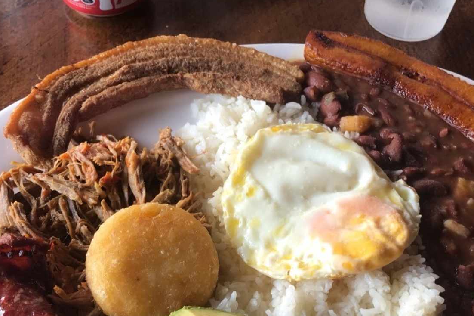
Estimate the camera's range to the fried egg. About 441 millimeters.
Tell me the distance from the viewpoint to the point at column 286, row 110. Close to 508 millimeters.
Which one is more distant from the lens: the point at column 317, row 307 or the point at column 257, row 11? I think the point at column 257, row 11.
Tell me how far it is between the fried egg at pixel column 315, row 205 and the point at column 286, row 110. Around 91 millimeters.
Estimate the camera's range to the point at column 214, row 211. It's about 467 millimeters away.
